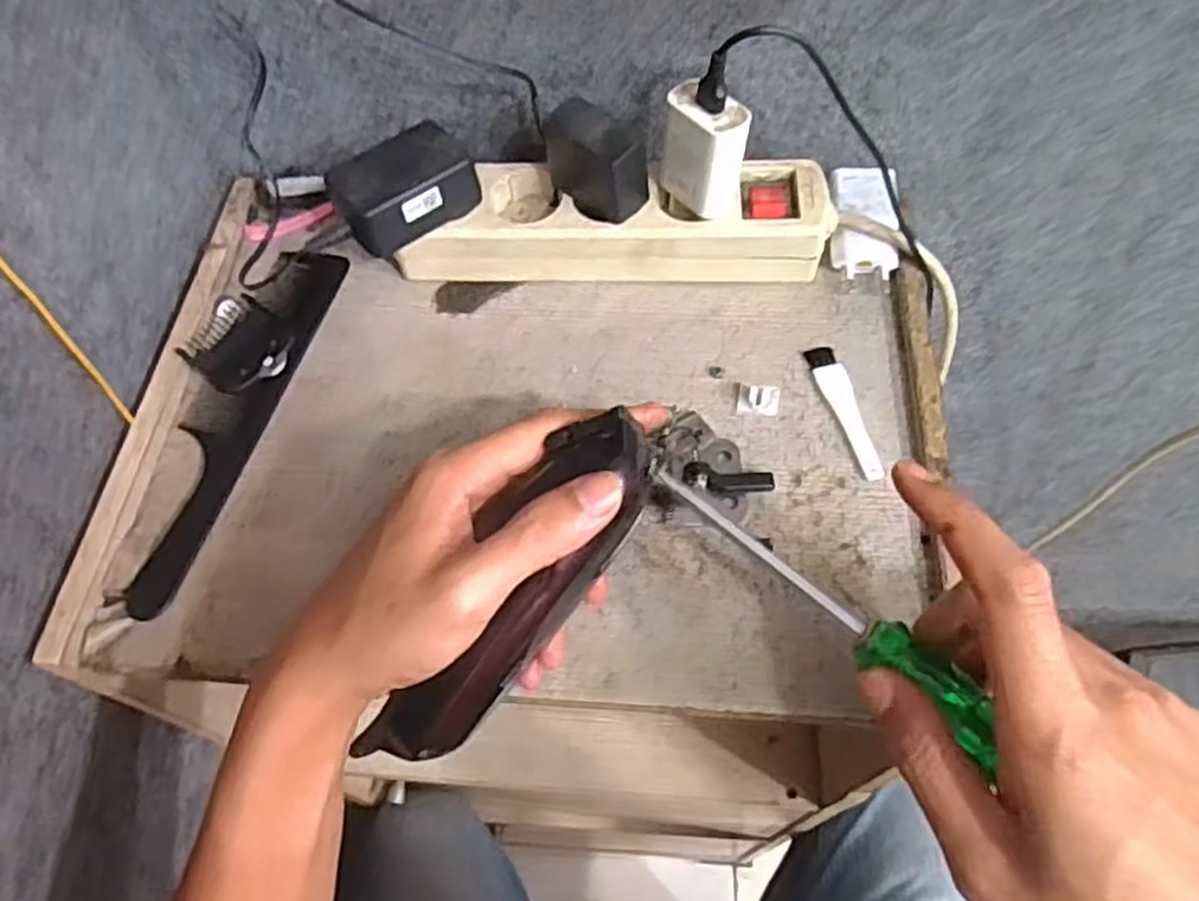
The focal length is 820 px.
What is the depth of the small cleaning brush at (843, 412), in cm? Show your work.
Edge pixels: (816, 347), (881, 480)
Actual size across the line of sight ≈ 7.3 cm
Size in the image = √((881 - 816)² + (480 - 347)²) = 148 px
Distance from the camera = focal length × actual size / size in the image = 820 × 7.3 / 148 = 40.4 cm
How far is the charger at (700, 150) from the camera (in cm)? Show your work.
Edge pixels: (697, 78), (685, 210)
Actual size across the line of sight ≈ 6.5 cm
Size in the image = √((697 - 685)² + (210 - 78)²) = 133 px
Distance from the camera = focal length × actual size / size in the image = 820 × 6.5 / 133 = 40.1 cm
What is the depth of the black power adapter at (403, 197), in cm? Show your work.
Edge pixels: (346, 220), (467, 153)
Actual size across the line of sight ≈ 7.1 cm
Size in the image = √((467 - 346)² + (220 - 153)²) = 138 px
Distance from the camera = focal length × actual size / size in the image = 820 × 7.1 / 138 = 42.2 cm
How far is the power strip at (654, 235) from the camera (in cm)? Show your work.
Edge pixels: (396, 251), (824, 251)
Actual size across the line of sight ≈ 23.4 cm
Size in the image = 824 - 396 = 428 px
Distance from the camera = focal length × actual size / size in the image = 820 × 23.4 / 428 = 44.8 cm
